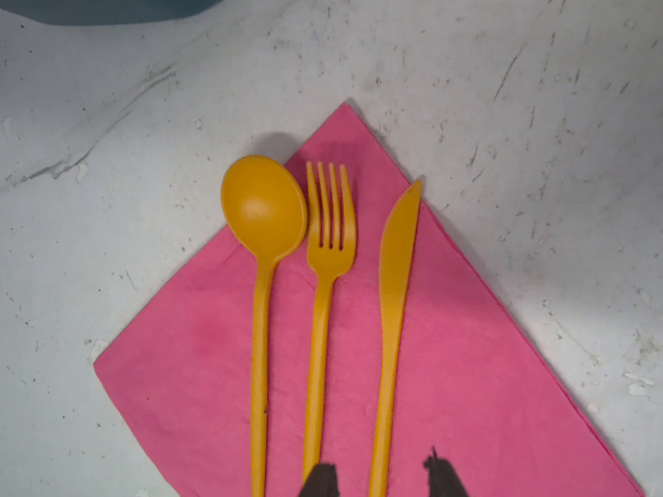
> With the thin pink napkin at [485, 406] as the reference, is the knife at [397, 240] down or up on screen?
up
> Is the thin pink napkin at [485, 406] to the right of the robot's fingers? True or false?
true
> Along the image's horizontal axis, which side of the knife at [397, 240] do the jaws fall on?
left
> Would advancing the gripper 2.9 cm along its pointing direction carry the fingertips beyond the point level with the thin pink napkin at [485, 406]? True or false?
false
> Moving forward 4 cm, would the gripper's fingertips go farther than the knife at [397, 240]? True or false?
false
